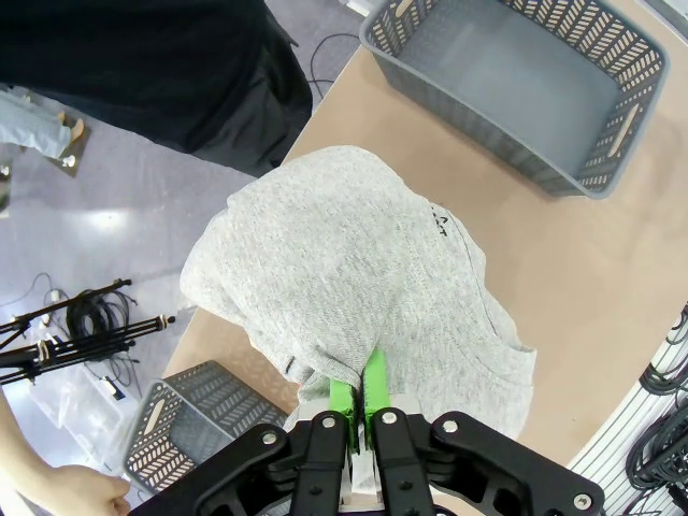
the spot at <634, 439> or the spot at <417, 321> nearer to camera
spot at <417, 321>
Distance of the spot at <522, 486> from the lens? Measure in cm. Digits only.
7.4
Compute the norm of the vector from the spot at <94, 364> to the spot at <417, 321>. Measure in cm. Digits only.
212.5
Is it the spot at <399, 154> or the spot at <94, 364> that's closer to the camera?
spot at <399, 154>
